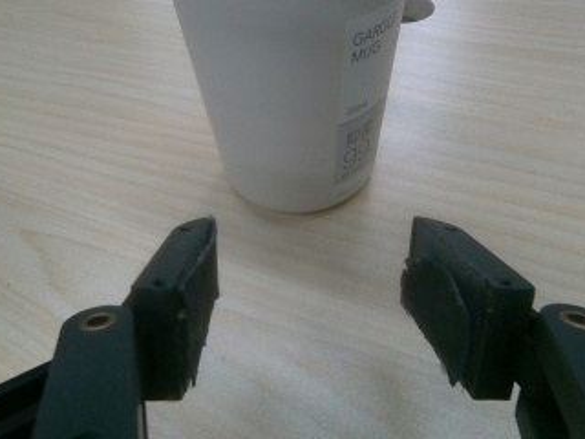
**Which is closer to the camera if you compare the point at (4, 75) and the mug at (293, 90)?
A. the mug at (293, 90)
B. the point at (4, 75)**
A

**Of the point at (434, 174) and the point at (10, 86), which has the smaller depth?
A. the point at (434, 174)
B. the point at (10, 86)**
A

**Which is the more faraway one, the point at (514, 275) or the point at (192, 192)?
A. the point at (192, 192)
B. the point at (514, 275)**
A

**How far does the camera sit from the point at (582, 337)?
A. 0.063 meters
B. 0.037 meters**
A

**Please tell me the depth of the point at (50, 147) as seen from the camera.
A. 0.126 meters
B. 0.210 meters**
B

